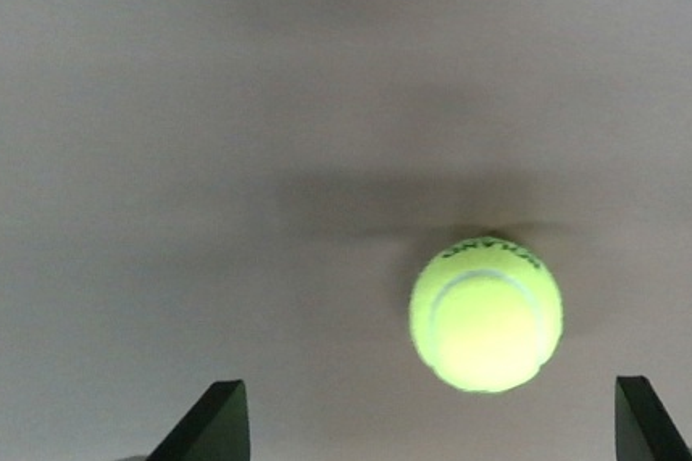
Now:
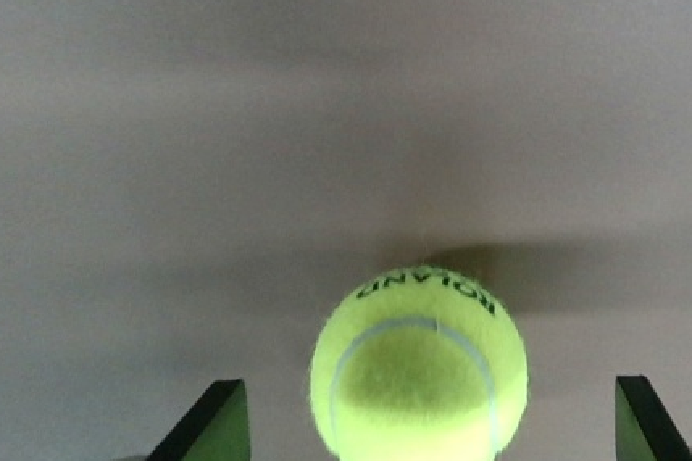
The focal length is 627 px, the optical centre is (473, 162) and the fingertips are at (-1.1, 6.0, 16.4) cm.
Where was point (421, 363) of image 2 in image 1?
[491, 301]
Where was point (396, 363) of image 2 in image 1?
[474, 302]
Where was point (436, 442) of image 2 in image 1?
[499, 354]
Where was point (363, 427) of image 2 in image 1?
[451, 345]
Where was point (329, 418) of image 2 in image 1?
[427, 340]
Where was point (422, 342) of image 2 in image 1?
[491, 288]
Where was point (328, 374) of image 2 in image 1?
[426, 309]
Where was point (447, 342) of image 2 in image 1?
[507, 288]
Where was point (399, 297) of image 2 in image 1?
[474, 257]
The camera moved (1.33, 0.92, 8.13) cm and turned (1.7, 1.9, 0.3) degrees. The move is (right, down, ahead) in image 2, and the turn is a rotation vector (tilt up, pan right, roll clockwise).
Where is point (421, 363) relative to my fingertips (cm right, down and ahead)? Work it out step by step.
Same point in image 1: (491, 301)
Lens distortion: small
Without the rotation = (491, 301) rotated by (-1.7, -1.9, -0.3) degrees = (471, 321)
Parallax in x = 471 - 421 = 50 px
Pixels from centre = 471 - 473 = -2 px
Depth = (focal length × move right - pixels from centre × move ahead) / parallax = (627 × 1.33 - (-2) × 8.13) / 50 = (833.91 - (-16.26)) / 50 = 850.17 / 50 = 17.0 cm
Right of the camera = (x - centre x) × depth / focal length = (421 - 473) × 17.0 / 627 = -1.4 cm
Down from the camera = (y - centre y) × depth / focal length = (363 - 162) × 17.0 / 627 = 5.4 cm
From the fingertips = (right, down, depth) - fingertips = (-1.4, 5.4, 17.0) - (-1.1, 6.0, 16.4) = (-0.3, -0.6, 0.6) cm
Would closing now pinch that exact spot? maybe
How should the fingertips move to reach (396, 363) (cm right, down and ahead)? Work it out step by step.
Same point in image 1: (474, 302)
Lens distortion: small
Without the rotation = (474, 302) rotated by (-1.7, -1.9, -0.3) degrees = (454, 322)
Parallax in x = 454 - 396 = 58 px
Pixels from centre = 454 - 473 = -19 px
Depth = (focal length × move right - pixels from centre × move ahead) / parallax = (627 × 1.33 - (-19) × 8.13) / 58 = (833.91 - (-154.47)) / 58 = 988.38 / 58 = 17.0 cm
Right of the camera = (x - centre x) × depth / focal length = (396 - 473) × 17.0 / 627 = -2.1 cm
Down from the camera = (y - centre y) × depth / focal length = (363 - 162) × 17.0 / 627 = 5.4 cm
From the fingertips = (right, down, depth) - fingertips = (-2.1, 5.4, 17.0) - (-1.1, 6.0, 16.4) = (-1.0, -0.6, 0.6) cm
Would closing now pinch that exact spot? maybe
